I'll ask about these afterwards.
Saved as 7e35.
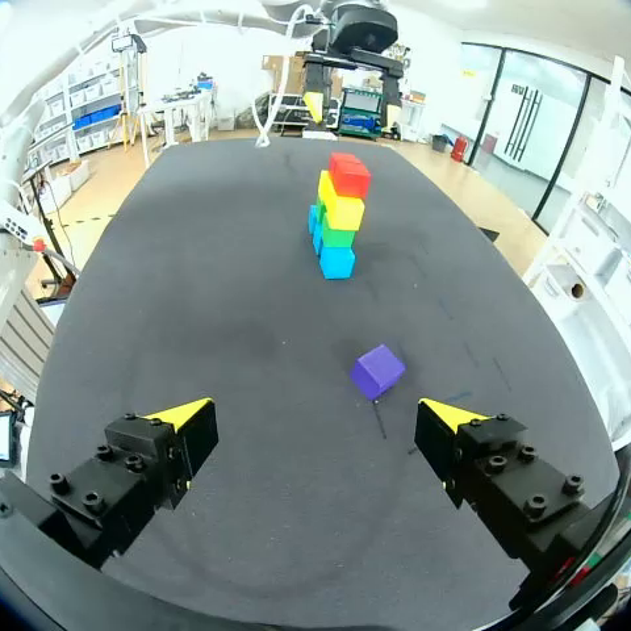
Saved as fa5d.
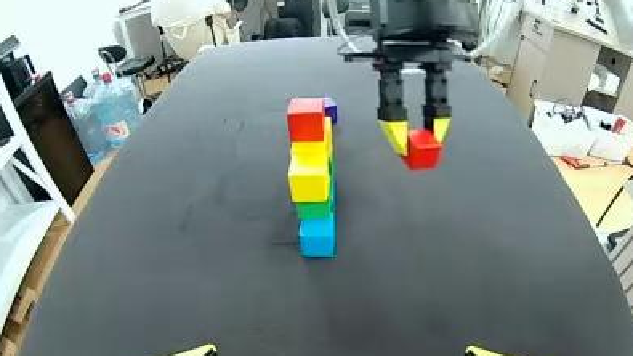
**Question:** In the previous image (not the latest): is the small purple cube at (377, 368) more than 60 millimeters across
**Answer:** no

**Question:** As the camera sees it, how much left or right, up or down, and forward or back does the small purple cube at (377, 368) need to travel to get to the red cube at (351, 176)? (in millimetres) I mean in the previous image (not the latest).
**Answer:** left: 15, then up: 177, then forward: 43

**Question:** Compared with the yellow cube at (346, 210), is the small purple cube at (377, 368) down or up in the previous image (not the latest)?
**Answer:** down

